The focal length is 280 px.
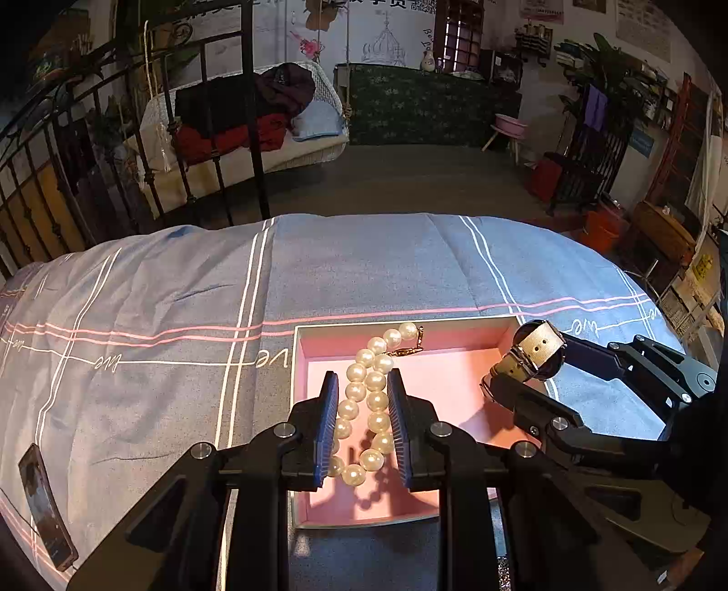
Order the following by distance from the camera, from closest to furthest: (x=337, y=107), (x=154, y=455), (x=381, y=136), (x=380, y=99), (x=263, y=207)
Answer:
(x=154, y=455) < (x=263, y=207) < (x=337, y=107) < (x=380, y=99) < (x=381, y=136)

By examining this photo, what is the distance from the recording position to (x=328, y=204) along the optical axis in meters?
1.433

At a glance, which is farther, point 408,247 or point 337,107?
point 337,107

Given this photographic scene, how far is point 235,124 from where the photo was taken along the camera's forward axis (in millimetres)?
1049

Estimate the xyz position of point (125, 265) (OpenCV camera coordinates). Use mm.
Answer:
(-390, -67, 331)

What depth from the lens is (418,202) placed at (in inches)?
58.68

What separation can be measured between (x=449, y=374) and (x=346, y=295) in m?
0.139

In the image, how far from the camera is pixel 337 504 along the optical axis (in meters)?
0.169

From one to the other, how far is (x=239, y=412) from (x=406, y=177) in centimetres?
181.2

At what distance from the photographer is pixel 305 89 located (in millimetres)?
1218

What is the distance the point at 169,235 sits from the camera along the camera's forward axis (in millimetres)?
392

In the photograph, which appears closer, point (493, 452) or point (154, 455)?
point (493, 452)

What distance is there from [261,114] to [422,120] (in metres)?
1.547

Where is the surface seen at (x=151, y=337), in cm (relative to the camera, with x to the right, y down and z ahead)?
(-25.6, 3.7, 26.4)

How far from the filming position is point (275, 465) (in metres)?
0.060

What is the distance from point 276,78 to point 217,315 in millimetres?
1629

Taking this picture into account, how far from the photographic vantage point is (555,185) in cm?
145.7

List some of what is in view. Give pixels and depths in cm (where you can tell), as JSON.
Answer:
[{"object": "pink-lined box", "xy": [455, 328], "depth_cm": 23.7}, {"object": "pearl bracelet", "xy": [368, 400]}]
